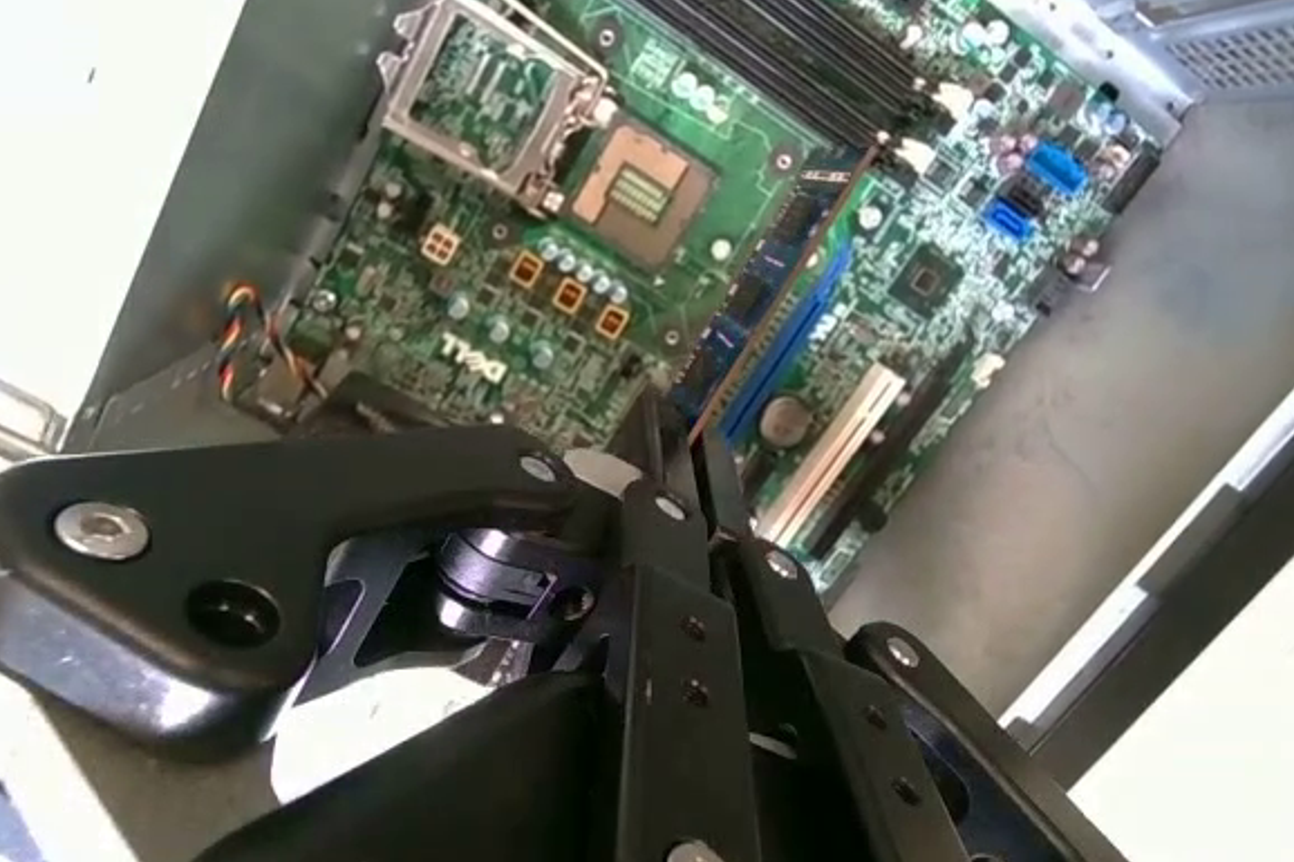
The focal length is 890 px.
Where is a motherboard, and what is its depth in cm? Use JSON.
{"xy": [901, 155], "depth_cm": 30.7}
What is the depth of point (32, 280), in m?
0.184
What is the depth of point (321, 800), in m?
0.063
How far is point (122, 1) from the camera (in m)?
0.166
